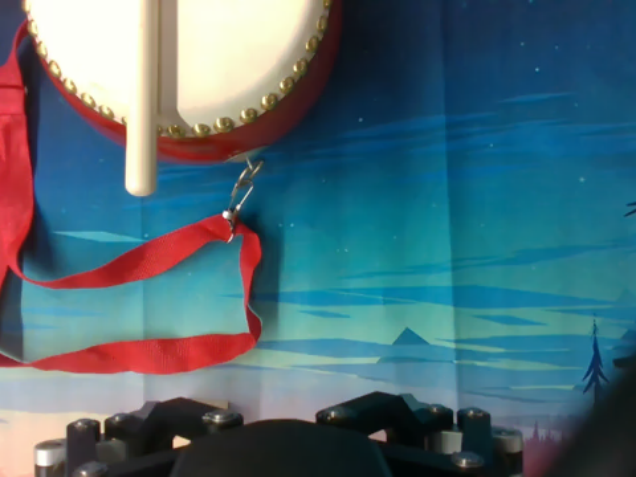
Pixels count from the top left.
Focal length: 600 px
Input: what's the real distance point [465, 82] to point [407, 372]
Measure in centimetres.
Output: 20.9
Input: what's the real distance point [289, 296] to point [334, 384]
Measure in centimetres.
Output: 7.0
Input: what's the real distance point [587, 427] to point [36, 44]
Measure in centimetres.
Output: 43.1
Input: does point [289, 296] sit closer to the lens than point [36, 44] does
Reply YES or NO.
Output: NO
Input: Give the depth of point [334, 384] relative to the camera. Measure in centimetres.
Output: 42.4
Input: If I'm looking through this camera, how far away is point [498, 126], in centimetres?
Output: 42.9
Input: From where this photo was taken, how far away is point [587, 427], in centimetres?
Output: 43.6
